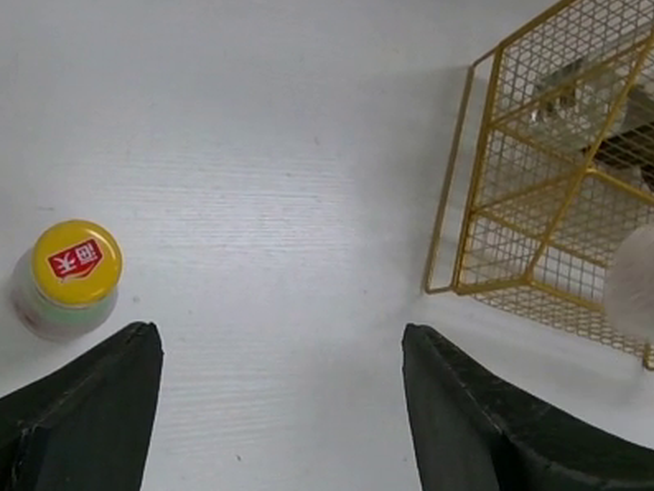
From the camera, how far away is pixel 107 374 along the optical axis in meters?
0.11

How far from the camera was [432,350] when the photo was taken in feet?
0.40

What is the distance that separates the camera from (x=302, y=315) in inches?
18.71

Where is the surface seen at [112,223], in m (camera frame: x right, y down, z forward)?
(-0.144, -0.015, 0.428)

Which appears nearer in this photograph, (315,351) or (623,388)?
(315,351)

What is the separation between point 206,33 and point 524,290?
0.33 m

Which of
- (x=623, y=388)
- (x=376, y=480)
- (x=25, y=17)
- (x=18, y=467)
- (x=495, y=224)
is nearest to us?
(x=18, y=467)

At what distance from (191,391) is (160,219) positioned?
0.12m

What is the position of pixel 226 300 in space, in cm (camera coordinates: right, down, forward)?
(-7.1, 3.9, 45.3)

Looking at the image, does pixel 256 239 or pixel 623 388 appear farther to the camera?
pixel 623 388

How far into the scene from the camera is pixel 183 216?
449 millimetres

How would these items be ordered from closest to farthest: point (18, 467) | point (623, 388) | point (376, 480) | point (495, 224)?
point (18, 467), point (376, 480), point (495, 224), point (623, 388)

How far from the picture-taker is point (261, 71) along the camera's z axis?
1.615 feet

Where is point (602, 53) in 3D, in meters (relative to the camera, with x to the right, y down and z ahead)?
(0.187, -0.131, 0.448)

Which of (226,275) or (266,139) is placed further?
(266,139)

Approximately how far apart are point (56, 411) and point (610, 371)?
23.29 inches

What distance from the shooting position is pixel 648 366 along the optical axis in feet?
2.01

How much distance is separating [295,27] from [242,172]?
0.424 feet

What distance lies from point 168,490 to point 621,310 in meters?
0.30

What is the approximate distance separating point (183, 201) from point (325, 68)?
0.16 meters

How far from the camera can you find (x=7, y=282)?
1.296ft

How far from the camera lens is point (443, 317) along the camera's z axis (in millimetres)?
527

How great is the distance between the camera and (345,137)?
1.687 feet
